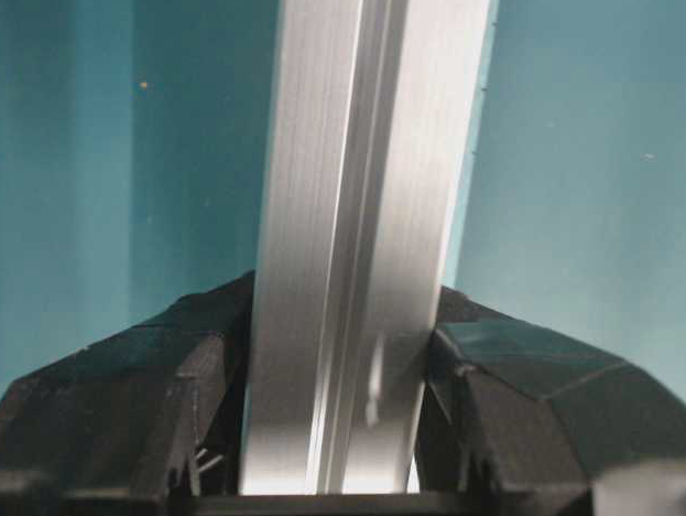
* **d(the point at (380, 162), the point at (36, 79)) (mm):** 153
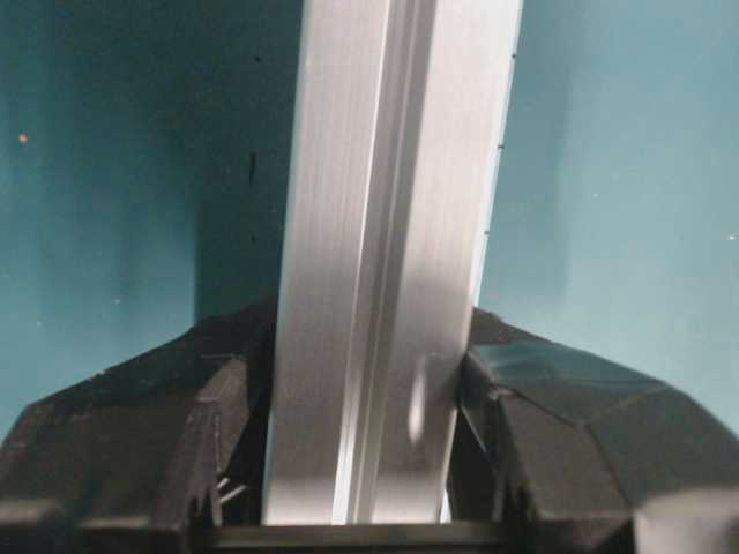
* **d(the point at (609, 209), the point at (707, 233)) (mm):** 24
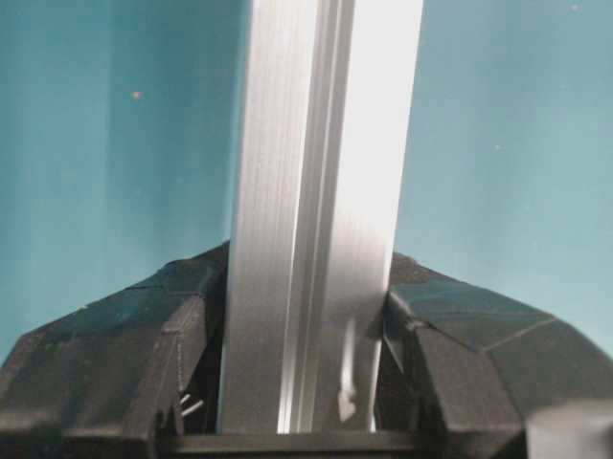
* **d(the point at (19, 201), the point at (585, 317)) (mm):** 272
